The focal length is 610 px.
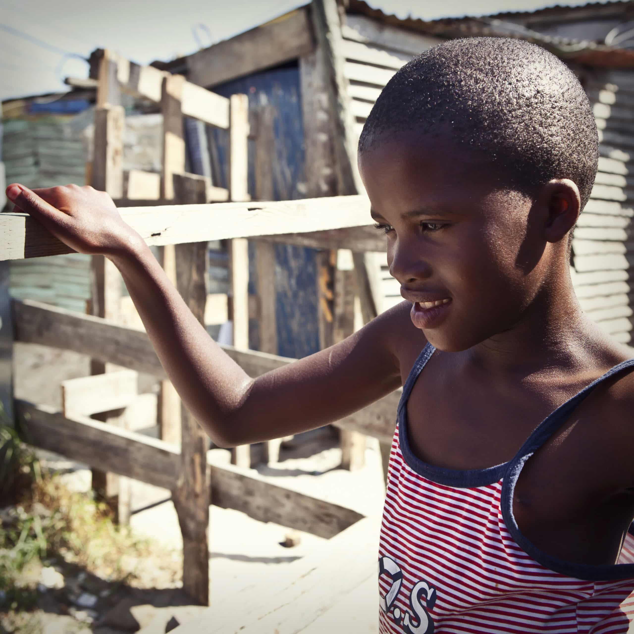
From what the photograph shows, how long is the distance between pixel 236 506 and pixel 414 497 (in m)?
2.16

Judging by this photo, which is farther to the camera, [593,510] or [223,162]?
[223,162]

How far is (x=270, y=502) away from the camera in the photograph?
308cm

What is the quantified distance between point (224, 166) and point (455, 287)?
672cm

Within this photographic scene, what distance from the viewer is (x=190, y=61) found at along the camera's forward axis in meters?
6.70

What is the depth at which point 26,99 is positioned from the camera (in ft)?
34.3

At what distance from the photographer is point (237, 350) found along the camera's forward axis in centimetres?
352

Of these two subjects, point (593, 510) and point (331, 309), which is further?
point (331, 309)

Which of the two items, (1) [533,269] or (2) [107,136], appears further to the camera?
(2) [107,136]

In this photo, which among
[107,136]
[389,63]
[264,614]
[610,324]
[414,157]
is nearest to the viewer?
[414,157]

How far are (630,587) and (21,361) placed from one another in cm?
740

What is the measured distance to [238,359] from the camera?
349 cm

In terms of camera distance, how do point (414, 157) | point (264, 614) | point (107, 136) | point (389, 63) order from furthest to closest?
point (389, 63), point (107, 136), point (264, 614), point (414, 157)

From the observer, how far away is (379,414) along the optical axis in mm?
2674

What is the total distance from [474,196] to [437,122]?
134mm

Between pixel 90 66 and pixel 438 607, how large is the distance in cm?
557

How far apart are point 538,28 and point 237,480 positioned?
341 inches

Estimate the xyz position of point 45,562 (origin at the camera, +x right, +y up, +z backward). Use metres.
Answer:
(-1.69, -1.53, -3.79)

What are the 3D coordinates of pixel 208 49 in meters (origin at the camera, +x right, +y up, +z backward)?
(-1.16, 2.87, -6.53)

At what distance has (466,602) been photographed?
43.2 inches

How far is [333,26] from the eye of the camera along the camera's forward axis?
4.93m

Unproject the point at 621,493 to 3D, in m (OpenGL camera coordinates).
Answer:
(0.51, -0.30, -1.02)

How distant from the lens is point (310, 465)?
558 centimetres
